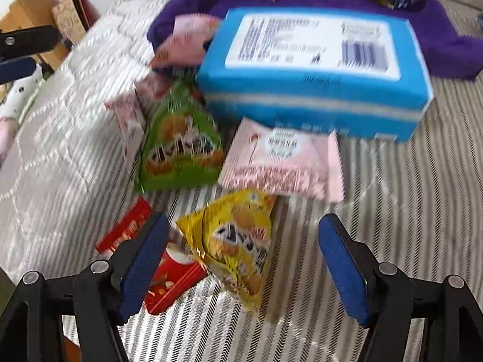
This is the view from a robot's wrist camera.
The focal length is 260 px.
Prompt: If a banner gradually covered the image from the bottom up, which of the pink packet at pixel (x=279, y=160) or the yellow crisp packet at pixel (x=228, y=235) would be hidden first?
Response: The yellow crisp packet

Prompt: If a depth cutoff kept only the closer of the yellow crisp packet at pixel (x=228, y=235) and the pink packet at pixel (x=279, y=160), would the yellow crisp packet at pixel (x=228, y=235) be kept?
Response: Yes

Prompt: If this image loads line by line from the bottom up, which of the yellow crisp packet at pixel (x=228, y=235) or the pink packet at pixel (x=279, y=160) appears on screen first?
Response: The yellow crisp packet

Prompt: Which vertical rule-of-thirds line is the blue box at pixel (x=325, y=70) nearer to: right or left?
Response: Right

